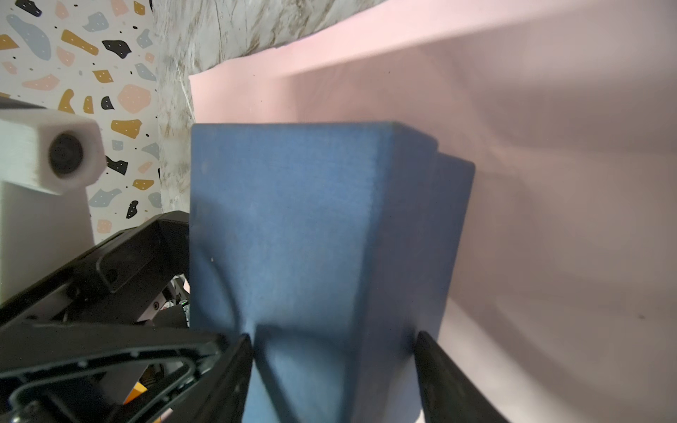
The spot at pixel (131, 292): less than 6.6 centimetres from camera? no
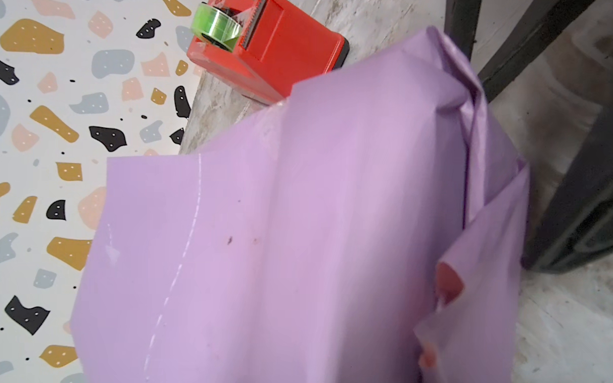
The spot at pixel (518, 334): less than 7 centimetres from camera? no
